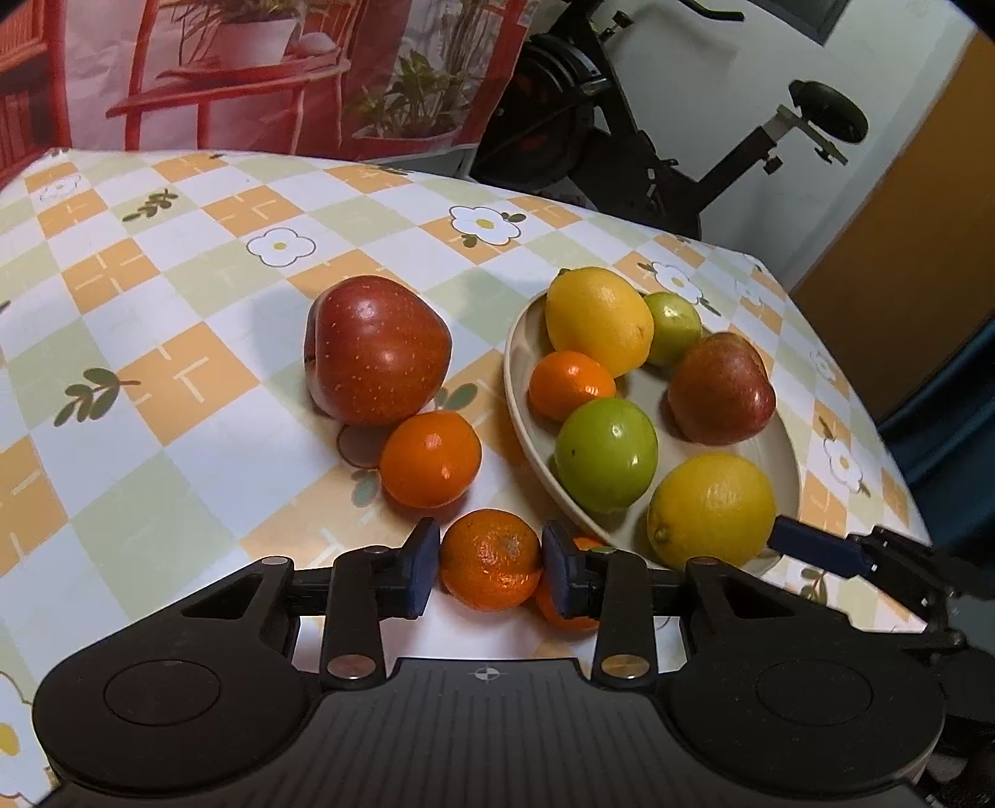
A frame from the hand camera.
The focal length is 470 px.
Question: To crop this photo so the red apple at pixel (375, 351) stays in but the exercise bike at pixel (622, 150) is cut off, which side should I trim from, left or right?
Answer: Right.

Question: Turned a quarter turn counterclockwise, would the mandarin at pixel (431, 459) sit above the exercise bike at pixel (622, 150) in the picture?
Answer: No.

